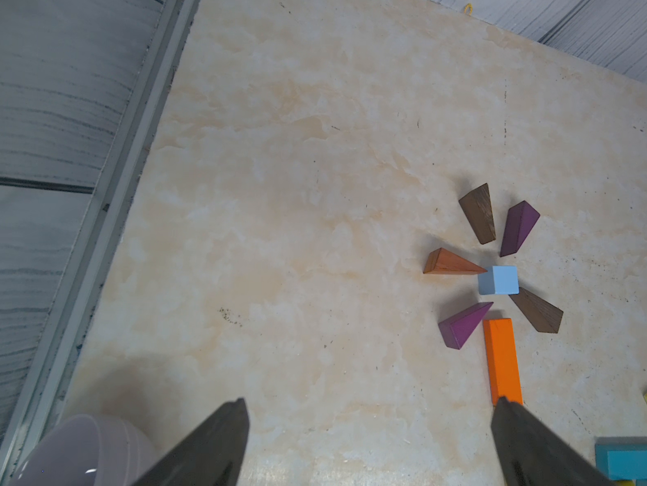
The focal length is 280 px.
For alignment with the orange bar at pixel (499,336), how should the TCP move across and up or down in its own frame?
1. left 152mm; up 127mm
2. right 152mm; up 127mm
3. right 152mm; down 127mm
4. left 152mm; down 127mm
3
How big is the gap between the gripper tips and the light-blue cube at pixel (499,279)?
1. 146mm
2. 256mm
2
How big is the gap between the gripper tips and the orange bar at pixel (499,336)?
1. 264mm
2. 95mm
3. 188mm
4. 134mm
1
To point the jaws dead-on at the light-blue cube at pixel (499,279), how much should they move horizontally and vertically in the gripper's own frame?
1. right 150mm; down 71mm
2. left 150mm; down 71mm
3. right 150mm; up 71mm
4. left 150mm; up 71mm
1
